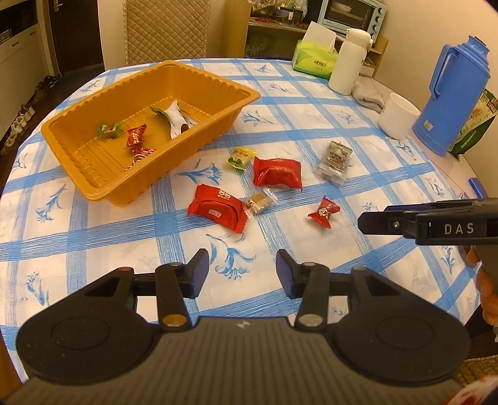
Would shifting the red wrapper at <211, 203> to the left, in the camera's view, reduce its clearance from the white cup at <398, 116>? No
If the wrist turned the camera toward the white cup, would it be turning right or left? Right
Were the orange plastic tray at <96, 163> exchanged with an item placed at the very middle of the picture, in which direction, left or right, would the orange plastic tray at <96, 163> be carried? Right
